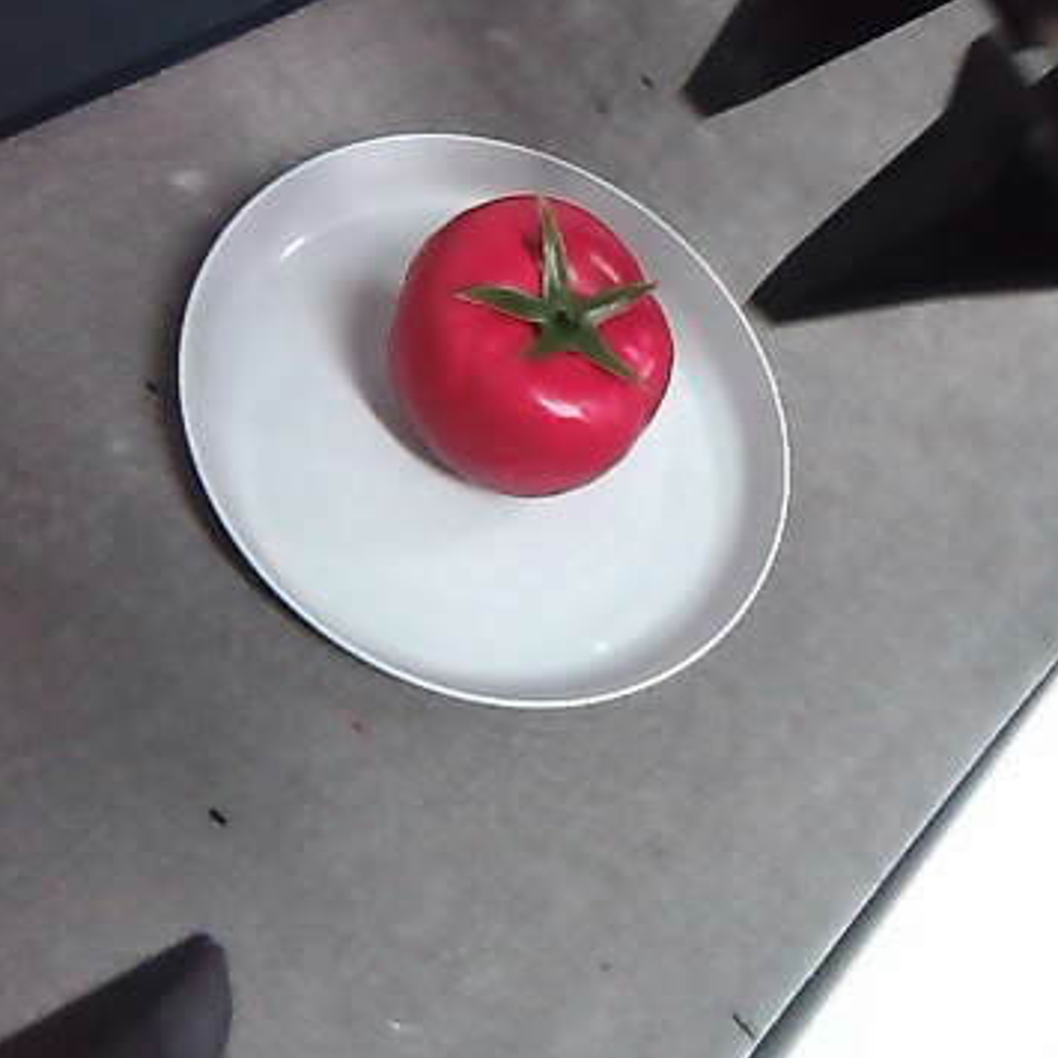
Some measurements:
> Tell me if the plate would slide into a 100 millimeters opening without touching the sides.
No
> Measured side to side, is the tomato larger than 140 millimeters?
No
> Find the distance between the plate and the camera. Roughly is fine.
414 millimeters
